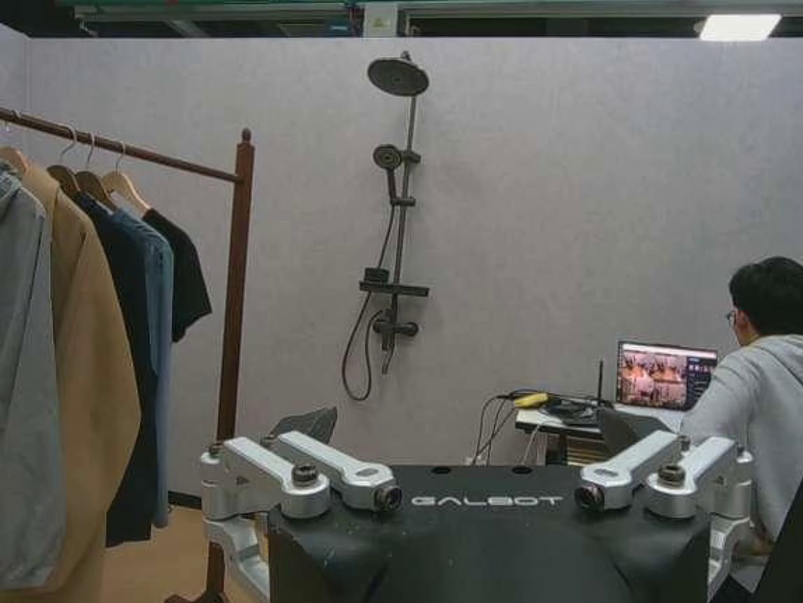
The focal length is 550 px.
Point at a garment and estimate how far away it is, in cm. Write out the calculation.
Location: (32, 487)
Edges: (32, 196), (32, 585)
Apparent size = 585 - 196 = 389 px
Real size: about 63.9 cm
Distance = focal length * real size / apparent size = 550 * 63.9 / 389 = 90.3 cm
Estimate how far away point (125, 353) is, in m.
1.03
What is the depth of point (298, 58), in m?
2.47
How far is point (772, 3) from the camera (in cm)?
360.7
